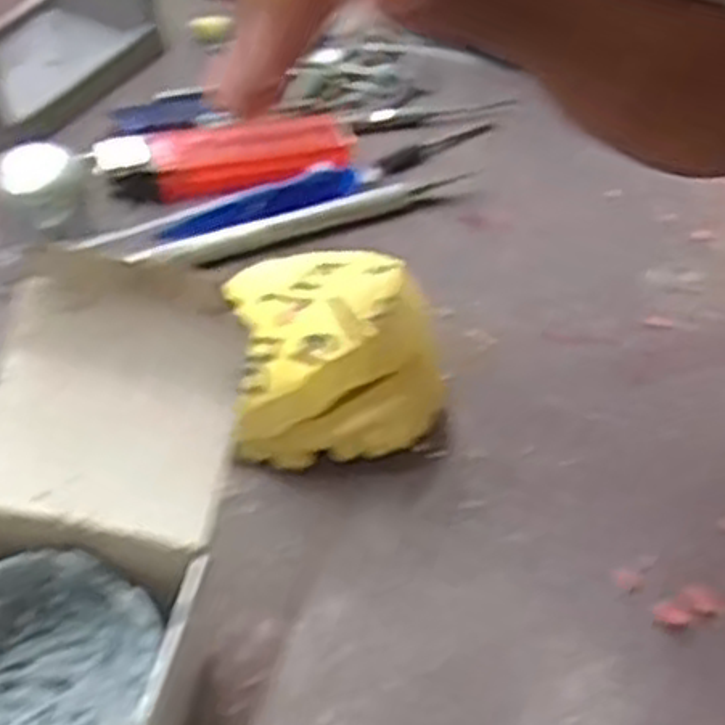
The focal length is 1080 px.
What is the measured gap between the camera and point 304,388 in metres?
0.255

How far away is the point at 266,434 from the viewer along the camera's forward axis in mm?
261

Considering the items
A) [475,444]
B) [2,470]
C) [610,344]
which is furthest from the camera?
[610,344]

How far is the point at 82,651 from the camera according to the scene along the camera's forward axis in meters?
0.216

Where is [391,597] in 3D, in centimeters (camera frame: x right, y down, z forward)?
(0.6, 5.4, 24.7)

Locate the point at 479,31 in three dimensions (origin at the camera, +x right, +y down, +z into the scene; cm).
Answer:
(1.8, -5.1, 17.7)

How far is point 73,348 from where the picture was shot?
22.8 centimetres

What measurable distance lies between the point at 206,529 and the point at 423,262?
0.141 meters

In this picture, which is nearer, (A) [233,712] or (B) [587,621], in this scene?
(A) [233,712]

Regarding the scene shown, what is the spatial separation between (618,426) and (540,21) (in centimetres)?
13.9

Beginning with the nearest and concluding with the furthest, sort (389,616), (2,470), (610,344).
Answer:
(2,470), (389,616), (610,344)

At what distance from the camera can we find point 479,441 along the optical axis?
0.283 m

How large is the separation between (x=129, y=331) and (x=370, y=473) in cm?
7.5

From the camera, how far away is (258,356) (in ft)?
0.852

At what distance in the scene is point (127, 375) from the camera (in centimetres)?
22.6

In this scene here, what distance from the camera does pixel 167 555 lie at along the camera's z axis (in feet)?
0.684

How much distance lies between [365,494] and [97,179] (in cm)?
14.0

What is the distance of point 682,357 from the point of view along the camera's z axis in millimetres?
311

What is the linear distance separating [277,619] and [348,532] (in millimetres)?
29

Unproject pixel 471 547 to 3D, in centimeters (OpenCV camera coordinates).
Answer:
(2.6, 4.4, 26.0)

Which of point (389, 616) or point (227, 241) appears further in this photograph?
point (227, 241)

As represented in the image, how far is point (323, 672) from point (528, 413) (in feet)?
0.311

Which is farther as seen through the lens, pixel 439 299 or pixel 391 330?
pixel 439 299
